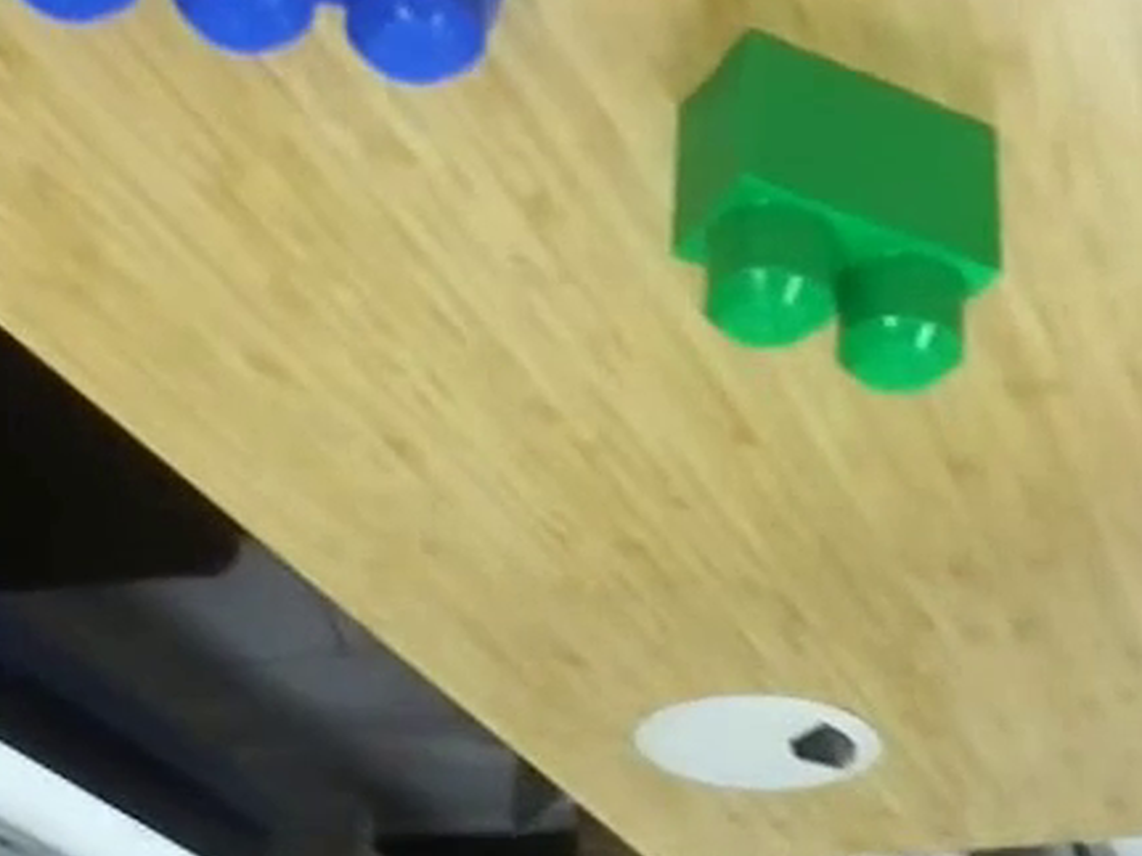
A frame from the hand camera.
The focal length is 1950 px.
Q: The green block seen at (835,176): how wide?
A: Approximately 7.0 cm
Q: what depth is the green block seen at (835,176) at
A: Approximately 39.9 cm
